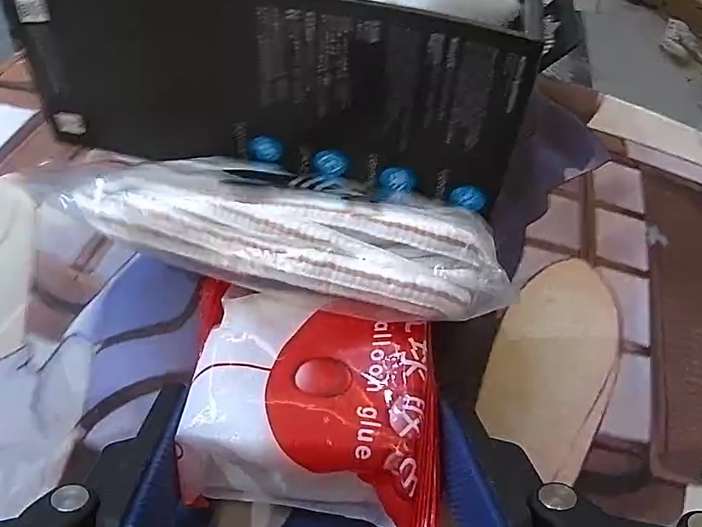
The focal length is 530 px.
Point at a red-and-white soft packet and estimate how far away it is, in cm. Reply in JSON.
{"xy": [309, 406], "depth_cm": 10.1}
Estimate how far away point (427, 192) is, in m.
0.15
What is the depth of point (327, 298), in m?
0.12
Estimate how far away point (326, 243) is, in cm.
11.1
